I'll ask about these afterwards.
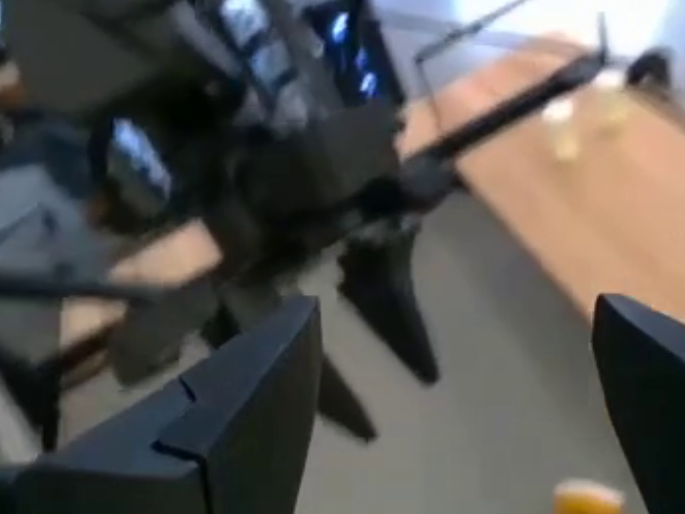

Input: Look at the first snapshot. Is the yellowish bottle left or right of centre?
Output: right
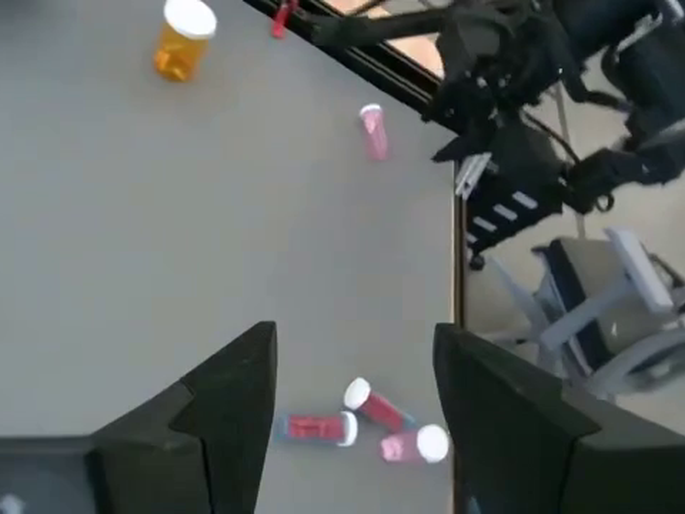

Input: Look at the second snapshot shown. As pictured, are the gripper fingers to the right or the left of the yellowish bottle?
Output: right
